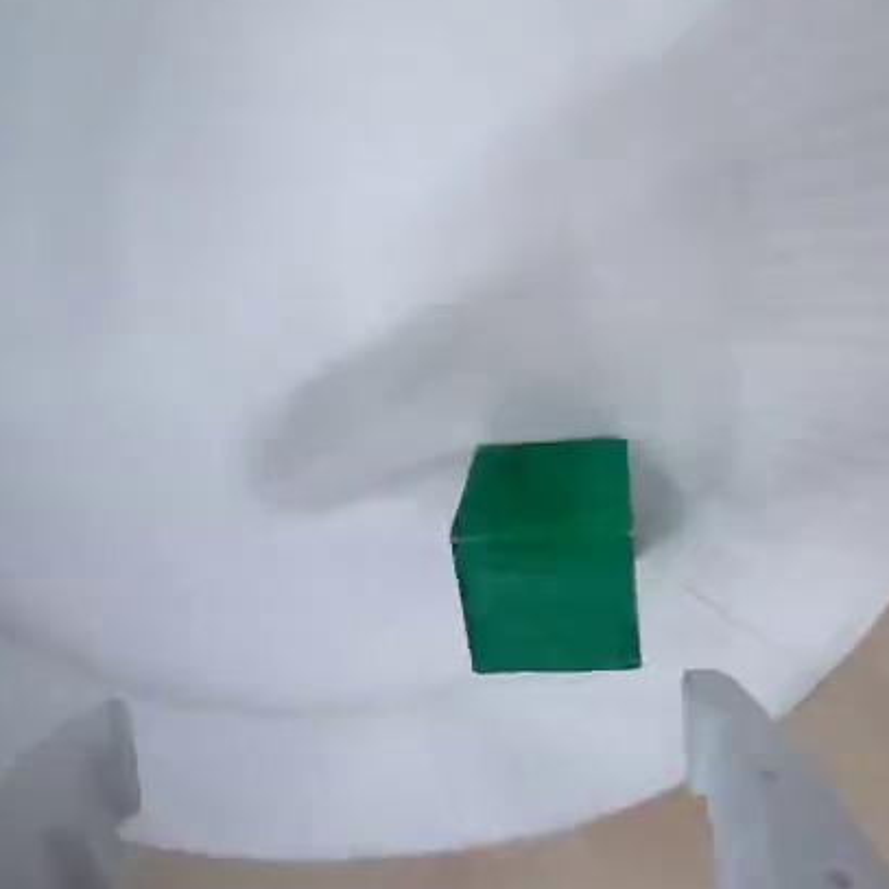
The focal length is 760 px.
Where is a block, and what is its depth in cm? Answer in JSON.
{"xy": [544, 520], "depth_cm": 10.5}
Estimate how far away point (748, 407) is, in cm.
11.6
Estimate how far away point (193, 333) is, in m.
0.118
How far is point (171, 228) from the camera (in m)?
0.111
